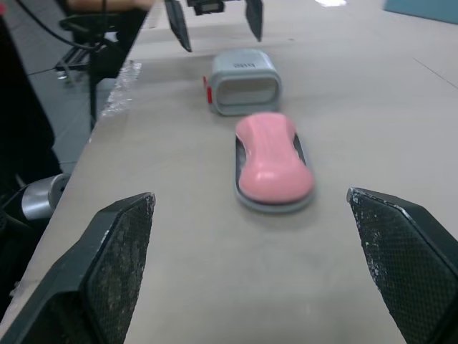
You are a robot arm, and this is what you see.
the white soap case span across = 7 centimeters
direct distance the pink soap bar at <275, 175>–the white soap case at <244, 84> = 12 centimeters
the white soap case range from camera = 26 centimeters
